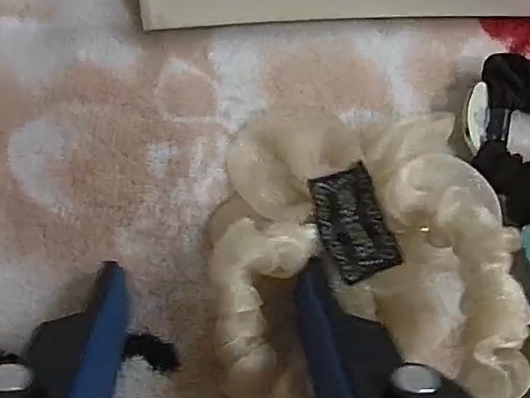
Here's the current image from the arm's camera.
Should the camera swing left or right to bring the cream scrunchie toward the centre of the view?
A. right
B. left
Answer:
A. right
Which way should the cream scrunchie slide to reach the nearer side edge of the photo, left or right?
A. left
B. right
Answer:
B. right
